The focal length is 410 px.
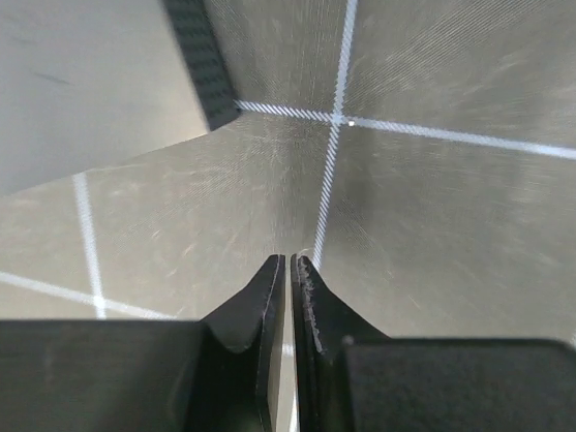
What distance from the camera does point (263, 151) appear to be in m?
0.15

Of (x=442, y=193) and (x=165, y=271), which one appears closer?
(x=442, y=193)

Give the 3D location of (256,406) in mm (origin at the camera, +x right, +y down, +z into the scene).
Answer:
(-6, 35, 75)

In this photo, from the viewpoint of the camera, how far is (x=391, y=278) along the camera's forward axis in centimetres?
16.0

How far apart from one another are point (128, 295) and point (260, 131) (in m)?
0.11

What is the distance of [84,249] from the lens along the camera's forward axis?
0.20 meters

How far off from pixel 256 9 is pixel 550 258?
0.13m

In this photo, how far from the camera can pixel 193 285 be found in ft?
0.62

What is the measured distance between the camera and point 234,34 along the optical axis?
138 mm

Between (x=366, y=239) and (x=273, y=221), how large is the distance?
0.123ft

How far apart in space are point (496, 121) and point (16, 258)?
0.763 ft

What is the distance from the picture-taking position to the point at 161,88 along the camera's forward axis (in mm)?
124

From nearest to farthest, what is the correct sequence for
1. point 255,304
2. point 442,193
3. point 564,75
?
1. point 255,304
2. point 564,75
3. point 442,193

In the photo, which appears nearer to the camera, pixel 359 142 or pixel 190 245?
pixel 359 142

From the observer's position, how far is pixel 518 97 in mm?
123

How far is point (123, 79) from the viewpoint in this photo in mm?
127

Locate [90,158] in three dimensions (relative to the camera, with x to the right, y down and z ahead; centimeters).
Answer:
(-6.9, -2.0, 14.3)

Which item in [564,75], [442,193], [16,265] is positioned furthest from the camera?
[16,265]

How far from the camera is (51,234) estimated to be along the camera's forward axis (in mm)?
199

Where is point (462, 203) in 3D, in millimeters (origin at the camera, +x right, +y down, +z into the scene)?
(61, -5, 141)

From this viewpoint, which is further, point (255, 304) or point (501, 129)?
point (501, 129)

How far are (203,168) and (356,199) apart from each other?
6.1cm

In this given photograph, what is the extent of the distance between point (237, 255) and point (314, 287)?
0.234ft
